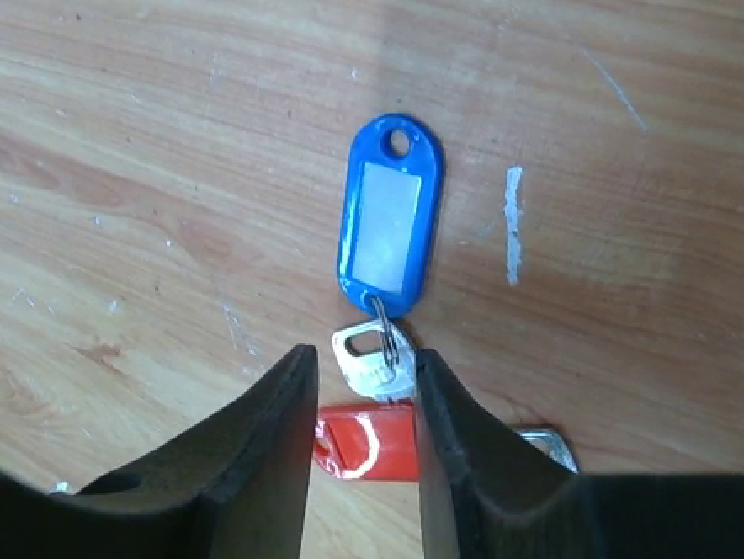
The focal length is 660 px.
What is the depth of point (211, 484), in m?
0.07
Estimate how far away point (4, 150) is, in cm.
21.1
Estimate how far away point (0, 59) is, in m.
0.20
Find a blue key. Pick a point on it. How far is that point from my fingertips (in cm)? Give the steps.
Where the fingertips would meet: at (363, 365), depth ≈ 14.9 cm
Blue key: at (394, 157), depth ≈ 14.4 cm
Ahead = object depth - fingertip depth = 14.4 - 14.9 = -0.5 cm
Right of the fingertips ≈ 0.7 cm
Down from the fingertips ≈ -4.6 cm
Distance = √(ahead² + right² + down²) = √((-0.5)² + 0.7² + (-4.6)²) = 4.7 cm
